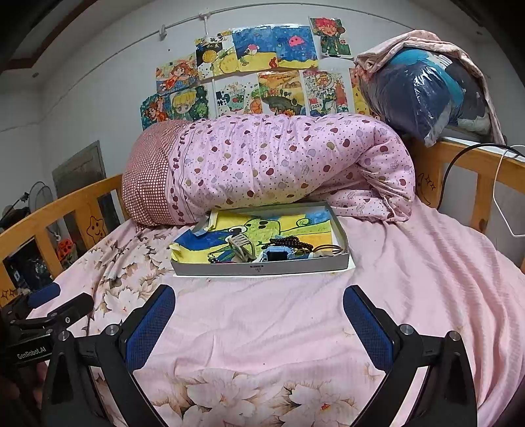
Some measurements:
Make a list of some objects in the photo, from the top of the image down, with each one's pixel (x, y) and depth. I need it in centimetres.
- colorful drawing: [178, 75]; 91.7 cm
- colorful drawing: [280, 92]; 97.4 cm
- colorful drawing: [325, 93]; 95.7 cm
- colorful drawing: [241, 95]; 98.7 cm
- colorful drawing: [191, 104]; 101.0 cm
- colorful drawing: [361, 106]; 97.1 cm
- colorful drawing: [156, 108]; 100.9 cm
- pink rolled quilt: [176, 172]; 51.4 cm
- colorful drawing: [314, 228]; 46.2 cm
- dark bead bracelet: [292, 242]; 36.3 cm
- gray shallow box: [340, 261]; 31.8 cm

